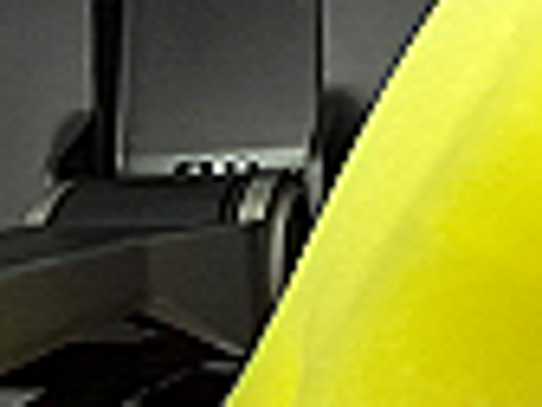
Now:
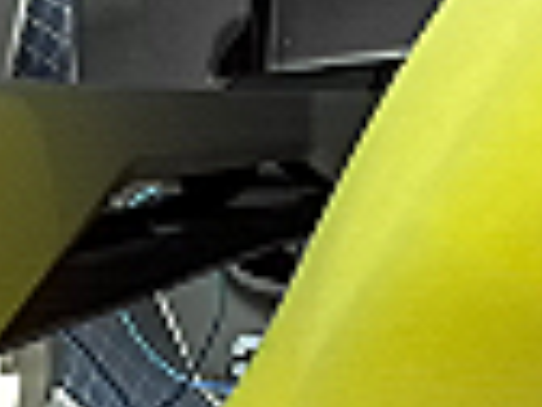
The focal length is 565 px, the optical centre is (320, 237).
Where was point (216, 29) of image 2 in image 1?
[54, 126]
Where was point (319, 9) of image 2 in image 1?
[171, 107]
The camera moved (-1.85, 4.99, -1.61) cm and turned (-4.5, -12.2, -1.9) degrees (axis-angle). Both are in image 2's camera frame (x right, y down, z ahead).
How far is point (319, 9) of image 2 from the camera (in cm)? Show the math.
Match in image 1: (171, 107)
Lens distortion: small
Corrected for the turn = (171, 107) rotated by (4.5, 12.2, 1.9) degrees = (298, 61)
Parallax in y = 61 - 9 = 52 px
Pixels from centre = 61 - 237 = -176 px
Depth = (focal length * move down - pixels from centre * move ahead) / parallax = (565 * 4.99 - (-176) * (-1.61)) / 52 = (2819.35 - 283.36) / 52 = 2535.99 / 52 = 48.8 cm
